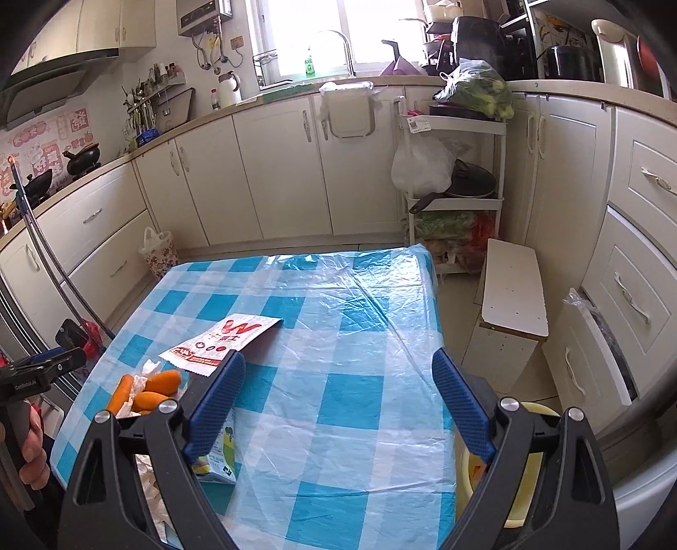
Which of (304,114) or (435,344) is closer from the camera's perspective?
(435,344)

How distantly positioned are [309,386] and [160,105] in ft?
6.628

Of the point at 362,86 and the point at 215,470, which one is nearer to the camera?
the point at 215,470

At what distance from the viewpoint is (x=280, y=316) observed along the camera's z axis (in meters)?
0.324

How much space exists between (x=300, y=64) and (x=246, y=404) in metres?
1.737

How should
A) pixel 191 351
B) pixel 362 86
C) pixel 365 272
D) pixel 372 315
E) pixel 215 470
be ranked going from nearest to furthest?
1. pixel 215 470
2. pixel 191 351
3. pixel 372 315
4. pixel 365 272
5. pixel 362 86

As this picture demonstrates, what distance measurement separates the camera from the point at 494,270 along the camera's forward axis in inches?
23.01

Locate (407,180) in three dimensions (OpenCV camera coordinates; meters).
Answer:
(0.224, -0.339, 0.784)

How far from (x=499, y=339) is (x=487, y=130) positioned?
0.616 metres

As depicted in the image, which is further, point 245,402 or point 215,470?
point 245,402

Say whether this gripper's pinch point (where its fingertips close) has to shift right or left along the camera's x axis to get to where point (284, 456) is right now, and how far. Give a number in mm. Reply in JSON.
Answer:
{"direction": "left", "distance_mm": 47}

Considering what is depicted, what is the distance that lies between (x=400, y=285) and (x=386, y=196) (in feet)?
2.624

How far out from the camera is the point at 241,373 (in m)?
0.105

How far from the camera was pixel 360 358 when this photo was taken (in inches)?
10.12

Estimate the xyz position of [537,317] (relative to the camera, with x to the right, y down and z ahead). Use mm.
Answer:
(436, 72, 445)

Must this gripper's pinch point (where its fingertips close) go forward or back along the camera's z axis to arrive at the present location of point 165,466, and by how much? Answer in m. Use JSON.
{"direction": "back", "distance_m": 0.087}

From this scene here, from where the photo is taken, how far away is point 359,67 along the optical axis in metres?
1.075

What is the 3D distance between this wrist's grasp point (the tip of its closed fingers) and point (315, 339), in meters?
0.161

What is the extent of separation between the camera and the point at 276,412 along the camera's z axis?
21.9 centimetres

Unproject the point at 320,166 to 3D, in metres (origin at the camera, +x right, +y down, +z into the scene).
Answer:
(-0.075, -0.493, 1.008)

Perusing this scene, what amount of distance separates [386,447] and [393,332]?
0.418ft

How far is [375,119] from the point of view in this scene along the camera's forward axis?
845mm

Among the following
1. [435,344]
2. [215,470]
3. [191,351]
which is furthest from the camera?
[435,344]

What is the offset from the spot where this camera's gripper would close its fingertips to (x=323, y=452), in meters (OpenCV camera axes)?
(-0.014, 0.102, 0.054)

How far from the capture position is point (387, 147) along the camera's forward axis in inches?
35.54

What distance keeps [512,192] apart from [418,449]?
3.063 ft

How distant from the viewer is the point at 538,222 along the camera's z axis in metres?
0.615
